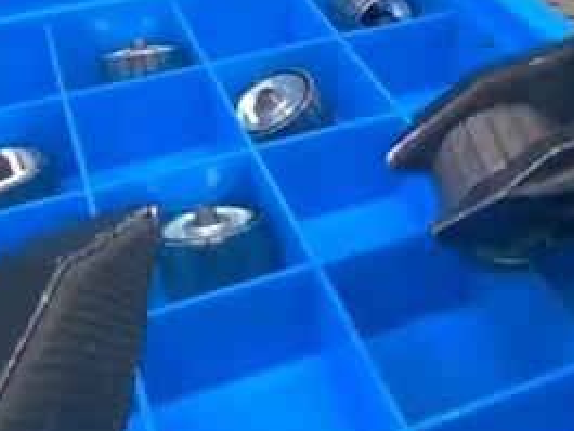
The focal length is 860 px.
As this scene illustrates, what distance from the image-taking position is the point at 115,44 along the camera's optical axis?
1.124ft

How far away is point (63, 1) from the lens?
0.335m

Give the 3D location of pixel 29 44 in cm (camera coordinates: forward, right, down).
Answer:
(33.3, -9.9, -6.6)

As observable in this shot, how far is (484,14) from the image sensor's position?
311mm

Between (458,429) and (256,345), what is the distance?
0.201 ft

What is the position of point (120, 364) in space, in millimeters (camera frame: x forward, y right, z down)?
(92, -17, 16)

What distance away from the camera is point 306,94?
30.4 centimetres

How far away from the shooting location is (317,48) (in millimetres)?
314

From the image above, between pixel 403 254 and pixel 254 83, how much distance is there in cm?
11.0

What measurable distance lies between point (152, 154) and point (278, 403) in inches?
4.66

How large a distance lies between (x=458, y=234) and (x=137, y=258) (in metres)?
0.119

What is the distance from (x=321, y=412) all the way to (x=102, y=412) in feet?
0.476

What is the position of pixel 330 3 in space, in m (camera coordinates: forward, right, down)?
(0.360, 0.019, -0.091)

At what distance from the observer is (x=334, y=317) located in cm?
21.8

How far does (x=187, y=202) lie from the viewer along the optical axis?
0.880 feet

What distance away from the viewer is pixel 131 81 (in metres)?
0.302

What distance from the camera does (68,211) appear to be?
0.258 m
